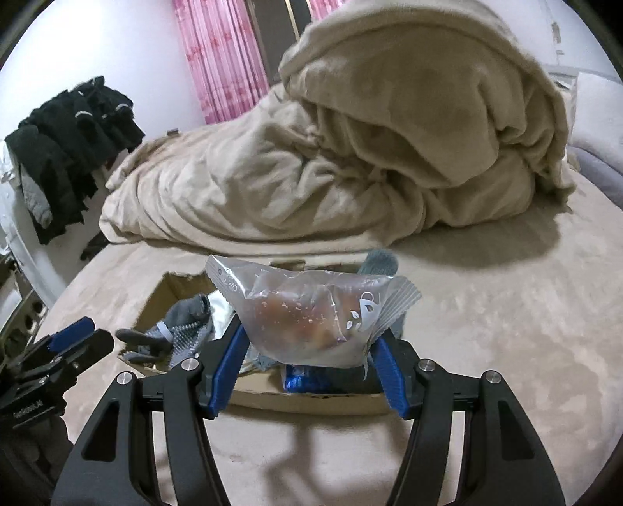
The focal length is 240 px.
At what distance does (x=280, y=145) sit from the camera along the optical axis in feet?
1.045

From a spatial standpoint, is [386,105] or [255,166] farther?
[255,166]

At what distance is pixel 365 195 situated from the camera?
331mm

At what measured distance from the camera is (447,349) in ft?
0.622

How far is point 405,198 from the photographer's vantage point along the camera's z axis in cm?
31.6

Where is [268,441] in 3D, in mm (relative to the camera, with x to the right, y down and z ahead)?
(-33, 158, 157)

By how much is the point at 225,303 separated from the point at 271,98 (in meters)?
0.486

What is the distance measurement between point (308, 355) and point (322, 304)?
2.3 cm

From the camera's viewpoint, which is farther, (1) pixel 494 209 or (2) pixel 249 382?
(1) pixel 494 209

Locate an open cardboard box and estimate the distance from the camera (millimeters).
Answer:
(312,401), 136 millimeters

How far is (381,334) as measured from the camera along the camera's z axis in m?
0.090

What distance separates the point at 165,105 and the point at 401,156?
2.866 meters

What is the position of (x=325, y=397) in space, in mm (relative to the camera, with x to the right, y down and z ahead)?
(11, 87, 129)

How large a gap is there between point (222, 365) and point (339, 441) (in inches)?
5.62

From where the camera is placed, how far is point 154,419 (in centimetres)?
17.3

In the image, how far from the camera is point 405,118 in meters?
0.205

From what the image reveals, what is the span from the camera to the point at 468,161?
22.9cm

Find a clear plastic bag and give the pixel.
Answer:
[312, 315]

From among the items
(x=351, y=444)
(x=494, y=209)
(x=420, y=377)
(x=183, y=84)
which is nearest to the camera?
(x=420, y=377)
